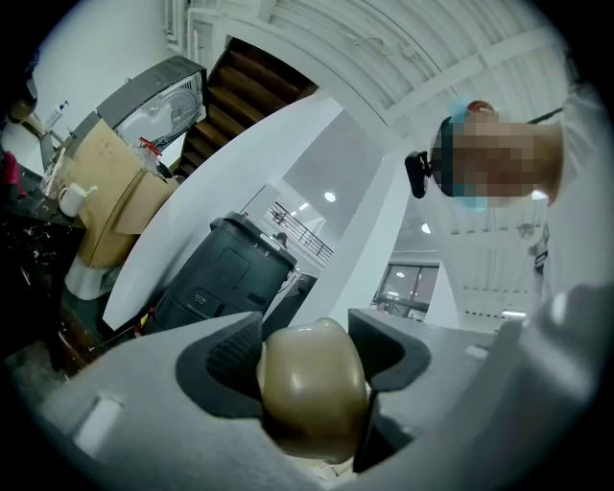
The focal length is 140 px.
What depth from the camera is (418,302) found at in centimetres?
433.0

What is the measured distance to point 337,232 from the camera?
6393 millimetres

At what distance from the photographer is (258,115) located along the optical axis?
4.231 feet

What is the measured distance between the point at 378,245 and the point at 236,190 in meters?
1.084

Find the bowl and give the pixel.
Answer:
[311, 389]

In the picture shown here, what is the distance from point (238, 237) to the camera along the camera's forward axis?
717 mm

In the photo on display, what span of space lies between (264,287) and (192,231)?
58.9cm

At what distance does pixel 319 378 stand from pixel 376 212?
845 mm

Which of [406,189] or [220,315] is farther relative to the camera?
[406,189]

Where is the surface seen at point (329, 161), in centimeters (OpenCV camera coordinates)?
(73.5, -269.0, 431.7)

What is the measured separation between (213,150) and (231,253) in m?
1.868

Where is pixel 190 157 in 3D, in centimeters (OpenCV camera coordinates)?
(-172.8, -128.2, 161.1)

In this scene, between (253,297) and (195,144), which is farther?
(195,144)

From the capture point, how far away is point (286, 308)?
42.29 inches

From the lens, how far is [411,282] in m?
5.021

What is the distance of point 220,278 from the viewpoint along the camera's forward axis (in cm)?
66.4

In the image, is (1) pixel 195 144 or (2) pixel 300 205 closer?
(1) pixel 195 144

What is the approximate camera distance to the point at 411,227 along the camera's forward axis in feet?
16.003
